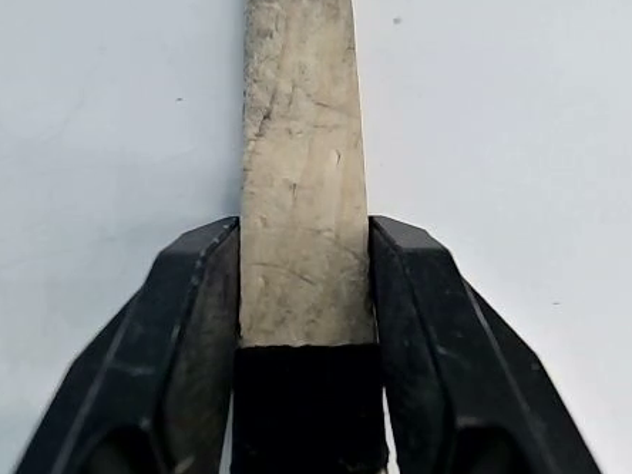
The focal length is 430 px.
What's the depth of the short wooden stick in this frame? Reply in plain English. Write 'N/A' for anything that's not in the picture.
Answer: About 10.1 cm.
